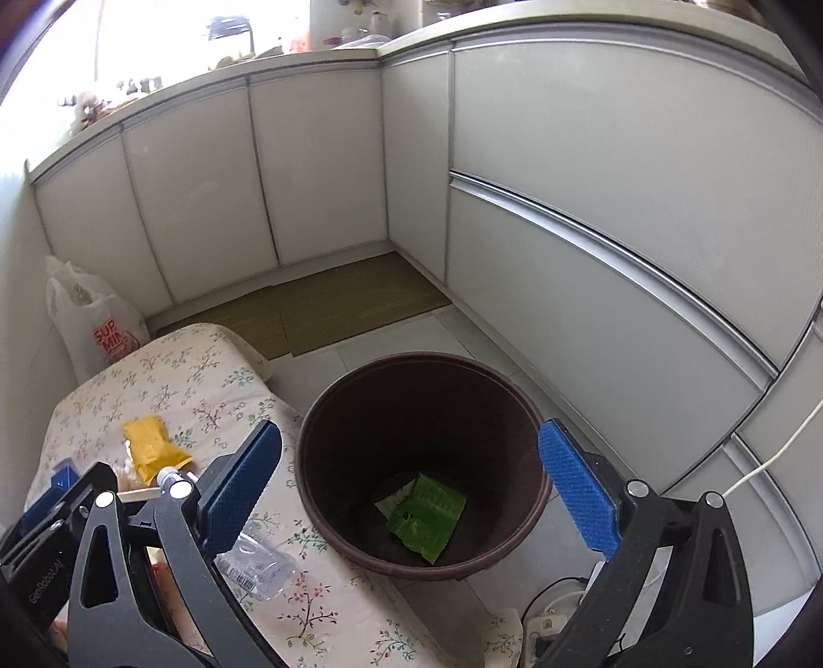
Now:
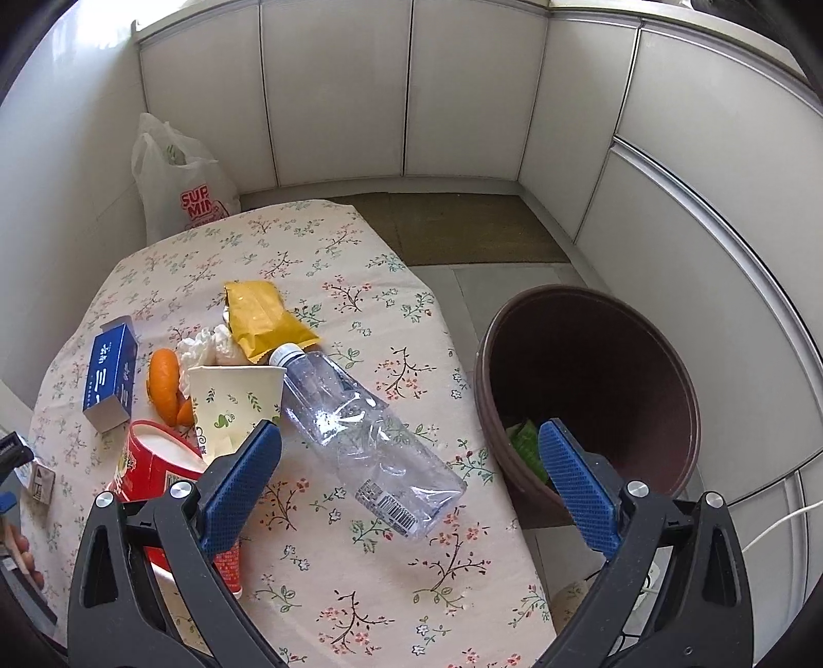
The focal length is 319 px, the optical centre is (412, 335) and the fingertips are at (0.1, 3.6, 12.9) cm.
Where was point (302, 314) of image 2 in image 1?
[180, 439]
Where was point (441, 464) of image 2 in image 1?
[283, 541]
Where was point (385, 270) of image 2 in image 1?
[236, 386]
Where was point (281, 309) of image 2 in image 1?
[162, 440]
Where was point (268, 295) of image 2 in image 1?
[152, 430]
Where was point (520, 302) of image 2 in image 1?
[336, 390]
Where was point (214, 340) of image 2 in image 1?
[125, 471]
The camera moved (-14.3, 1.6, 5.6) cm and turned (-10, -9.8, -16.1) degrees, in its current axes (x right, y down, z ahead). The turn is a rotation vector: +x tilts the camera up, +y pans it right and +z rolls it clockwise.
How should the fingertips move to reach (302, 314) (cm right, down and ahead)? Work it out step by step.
In image 1: (180, 439)
Lens distortion: too large to triangulate
Estimated depth: about 31.6 cm
Right of the camera: about -11.4 cm
Down from the camera: about -2.2 cm
Offset = (right, down, depth) - fingertips = (-11.4, -2.2, 31.6) - (0.1, 3.6, 12.9) = (-11.5, -5.8, 18.7) cm
Between the fingers? no
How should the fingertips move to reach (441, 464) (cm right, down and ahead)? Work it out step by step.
In image 1: (283, 541)
Lens distortion: too large to triangulate
Estimated depth: about 19.7 cm
Right of the camera: about 1.9 cm
Down from the camera: about 8.5 cm
Offset = (right, down, depth) - fingertips = (1.9, 8.5, 19.7) - (0.1, 3.6, 12.9) = (1.8, 4.9, 6.8) cm
Between the fingers? no
